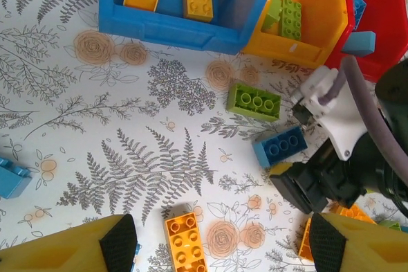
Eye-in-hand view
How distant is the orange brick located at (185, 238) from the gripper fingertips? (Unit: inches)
about 7.6in

